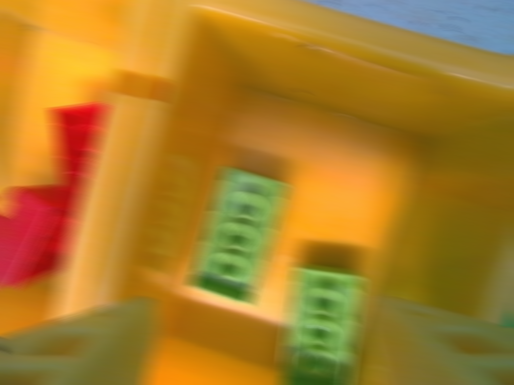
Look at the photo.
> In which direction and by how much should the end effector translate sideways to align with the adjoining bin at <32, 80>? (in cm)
Left 12.9 centimeters
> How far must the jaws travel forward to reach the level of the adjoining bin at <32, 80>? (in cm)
11.7 centimeters
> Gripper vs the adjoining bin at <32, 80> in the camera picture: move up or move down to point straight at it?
Up
